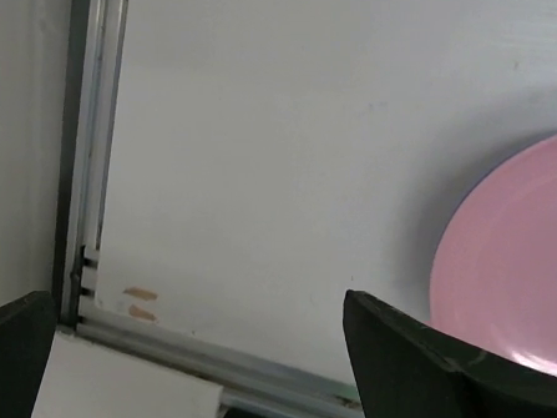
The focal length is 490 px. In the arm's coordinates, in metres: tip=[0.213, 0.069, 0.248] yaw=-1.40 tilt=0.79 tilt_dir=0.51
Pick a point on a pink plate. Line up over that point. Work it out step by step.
Pink plate: at (518, 285)
Spot straight below the gripper: (305, 223)
Offset right in the image ≈ 0.146 m
Offset up in the image ≈ -0.037 m
Image right, in the arm's axes = (cos(yaw), sin(yaw)) = (cos(-1.40), sin(-1.40)) = (0.170, -0.985)
Image up, in the arm's axes = (-sin(yaw), cos(yaw)) = (0.985, 0.170)
Move = offset right × image right + offset up × image up = 0.146 × (0.170, -0.985) + (-0.037) × (0.985, 0.170) = (-0.012, -0.150) m
Goal = tip + move = (0.213, 0.069) + (-0.012, -0.150) = (0.201, -0.081) m
Length of the move = √((-0.012)² + (-0.150)²) = 0.150 m
Lined up before moving (within 0.02 m)? 0.150 ≥ 0.02, so no
